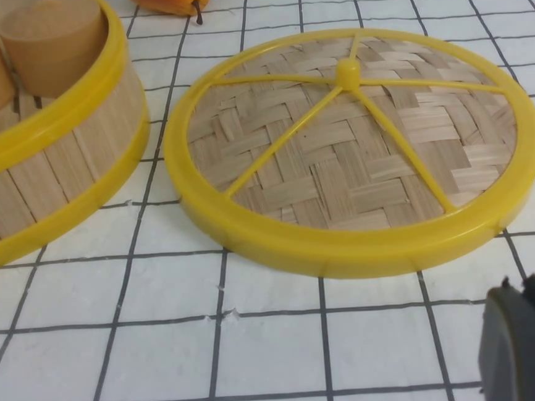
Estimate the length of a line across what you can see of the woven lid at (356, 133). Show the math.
Physical size: about 18.5 cm
Endpoints: (187, 133), (516, 133)
Size in pixels = 516 - 187 = 329 px
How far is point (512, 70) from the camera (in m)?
0.385
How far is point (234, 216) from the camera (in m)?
0.275
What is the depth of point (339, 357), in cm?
23.6
